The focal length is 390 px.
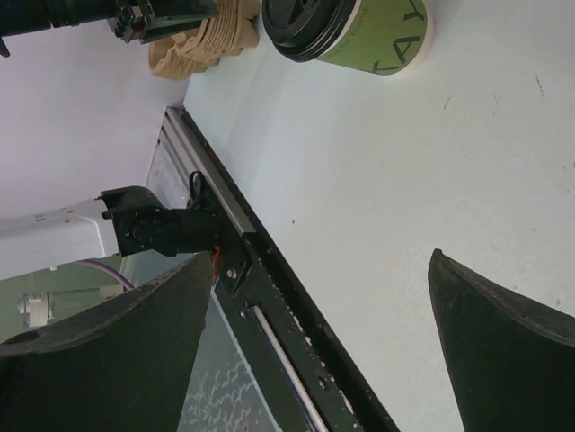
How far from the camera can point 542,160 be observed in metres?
0.23

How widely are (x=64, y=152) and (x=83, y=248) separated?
35.6 cm

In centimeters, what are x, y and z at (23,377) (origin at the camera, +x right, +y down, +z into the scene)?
(-3.8, 2.3, 5.9)

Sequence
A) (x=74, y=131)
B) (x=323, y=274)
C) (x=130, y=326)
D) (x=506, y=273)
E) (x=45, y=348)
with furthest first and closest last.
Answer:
(x=74, y=131)
(x=323, y=274)
(x=506, y=273)
(x=130, y=326)
(x=45, y=348)

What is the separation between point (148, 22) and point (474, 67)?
0.987ft

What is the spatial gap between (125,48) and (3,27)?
13.47 inches

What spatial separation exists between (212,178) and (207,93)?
0.15 metres

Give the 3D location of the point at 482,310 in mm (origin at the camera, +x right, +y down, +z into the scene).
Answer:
(50, 24, 95)

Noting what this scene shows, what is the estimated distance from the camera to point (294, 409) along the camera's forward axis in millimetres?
431

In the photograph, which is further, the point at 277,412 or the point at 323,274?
the point at 277,412

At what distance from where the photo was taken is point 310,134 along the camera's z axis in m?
0.42

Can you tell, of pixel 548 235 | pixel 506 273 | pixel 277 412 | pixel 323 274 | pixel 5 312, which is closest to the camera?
pixel 548 235

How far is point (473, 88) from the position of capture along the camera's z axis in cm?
27.3

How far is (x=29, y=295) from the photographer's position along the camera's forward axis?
78.2 cm

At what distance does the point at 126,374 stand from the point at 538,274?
24.7cm

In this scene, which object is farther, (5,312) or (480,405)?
(5,312)

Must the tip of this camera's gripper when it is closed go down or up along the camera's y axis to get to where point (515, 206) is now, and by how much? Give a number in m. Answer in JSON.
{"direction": "up", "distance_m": 0.023}

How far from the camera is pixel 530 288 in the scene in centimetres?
23.9

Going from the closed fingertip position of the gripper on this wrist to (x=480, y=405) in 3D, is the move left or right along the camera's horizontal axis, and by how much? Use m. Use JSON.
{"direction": "right", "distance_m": 0.038}

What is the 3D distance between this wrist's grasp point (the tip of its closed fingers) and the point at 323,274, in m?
0.26

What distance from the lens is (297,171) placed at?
1.447 ft

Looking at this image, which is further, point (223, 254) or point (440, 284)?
point (223, 254)

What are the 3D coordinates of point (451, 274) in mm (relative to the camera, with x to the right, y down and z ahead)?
(52, 19, 119)

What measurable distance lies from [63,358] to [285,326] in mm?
400

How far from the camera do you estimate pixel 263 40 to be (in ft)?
1.65

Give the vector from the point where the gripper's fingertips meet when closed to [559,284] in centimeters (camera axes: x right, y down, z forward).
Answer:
(15.8, 2.6, 7.7)

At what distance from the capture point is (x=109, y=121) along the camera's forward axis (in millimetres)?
734
